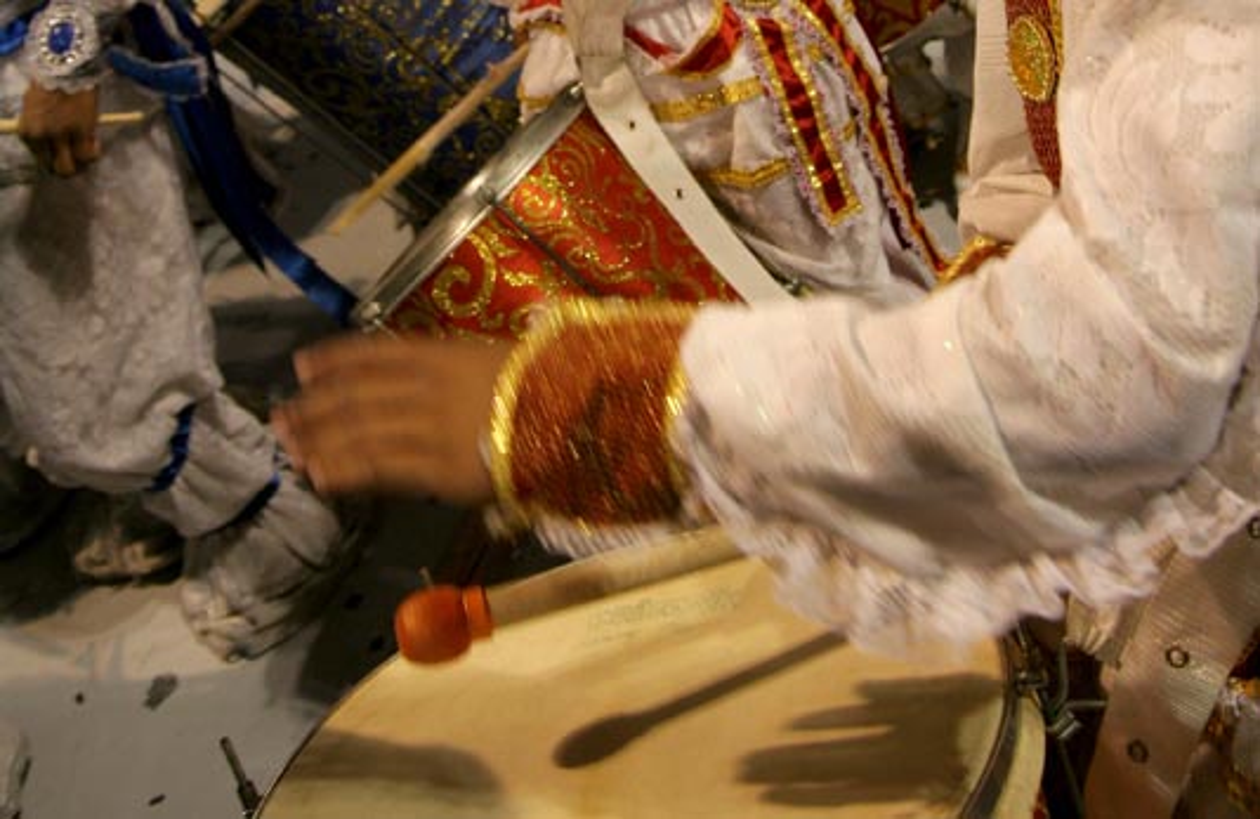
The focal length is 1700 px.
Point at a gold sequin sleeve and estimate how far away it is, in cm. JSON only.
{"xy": [591, 416], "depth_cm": 96.6}
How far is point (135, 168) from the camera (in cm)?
167.8
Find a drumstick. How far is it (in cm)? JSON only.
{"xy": [546, 593], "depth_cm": 119.8}
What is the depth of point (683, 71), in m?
1.486
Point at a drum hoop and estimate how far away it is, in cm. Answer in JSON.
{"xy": [470, 206], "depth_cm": 148.0}
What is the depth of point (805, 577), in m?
0.931
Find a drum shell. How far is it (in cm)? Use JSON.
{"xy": [541, 237], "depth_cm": 149.0}
